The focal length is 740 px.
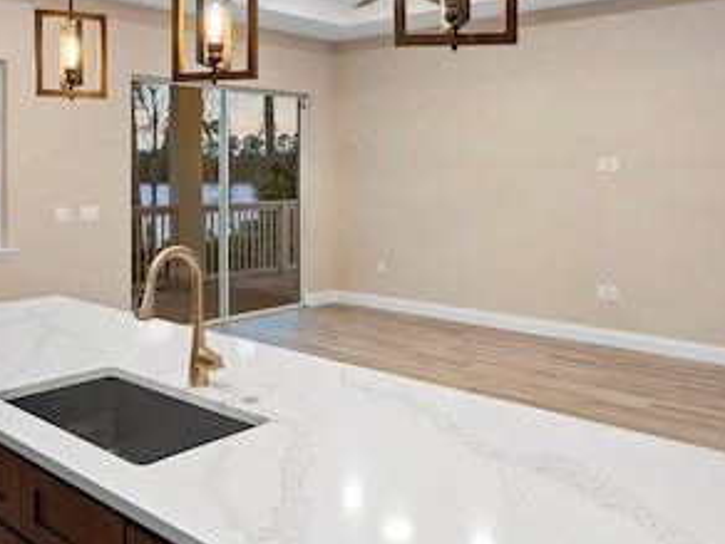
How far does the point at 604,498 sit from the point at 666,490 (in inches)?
5.0

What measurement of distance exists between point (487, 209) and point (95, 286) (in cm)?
356

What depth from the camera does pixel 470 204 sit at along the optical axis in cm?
710

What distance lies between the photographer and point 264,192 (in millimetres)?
7471

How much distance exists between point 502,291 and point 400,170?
5.09ft

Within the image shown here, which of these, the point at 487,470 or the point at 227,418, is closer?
the point at 487,470

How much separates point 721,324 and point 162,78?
4.78 metres

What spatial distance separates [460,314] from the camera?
23.8 ft

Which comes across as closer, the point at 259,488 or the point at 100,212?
the point at 259,488

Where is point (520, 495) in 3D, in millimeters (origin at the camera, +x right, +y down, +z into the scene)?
(258, 375, 1385)

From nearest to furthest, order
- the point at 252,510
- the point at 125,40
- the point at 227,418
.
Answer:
the point at 252,510 < the point at 227,418 < the point at 125,40

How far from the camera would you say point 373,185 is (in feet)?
25.4

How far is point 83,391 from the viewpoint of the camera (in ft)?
6.67

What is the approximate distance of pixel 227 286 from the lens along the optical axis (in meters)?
7.14

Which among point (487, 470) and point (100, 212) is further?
point (100, 212)

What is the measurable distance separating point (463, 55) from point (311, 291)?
284 cm

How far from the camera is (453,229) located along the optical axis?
7.23 meters

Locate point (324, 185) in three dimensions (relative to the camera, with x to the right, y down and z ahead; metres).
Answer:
(-0.45, -0.96, 7.93)

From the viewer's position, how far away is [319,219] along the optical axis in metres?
7.88

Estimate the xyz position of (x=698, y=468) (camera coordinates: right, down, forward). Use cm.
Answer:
(62, 36, 157)

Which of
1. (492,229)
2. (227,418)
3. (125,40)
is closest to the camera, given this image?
(227,418)

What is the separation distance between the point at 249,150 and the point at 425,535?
6335 millimetres

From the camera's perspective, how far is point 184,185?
6690 mm
